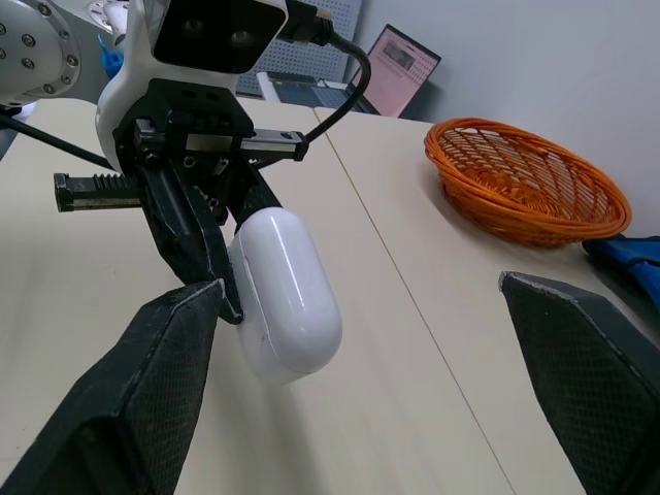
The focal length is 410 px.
The picture puts the spot at pixel (528, 298) at a depth of 3.6 in.
The picture puts the spot at pixel (362, 453) at a depth of 11.0 in.
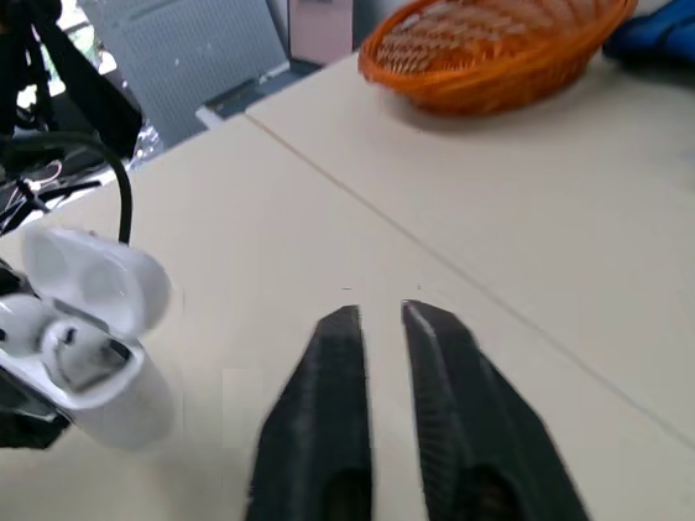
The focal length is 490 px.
The picture puts the spot at pixel (281, 128) at a depth of 25.8 in.
The picture puts the spot at pixel (103, 365) at a depth of 5.3 in.
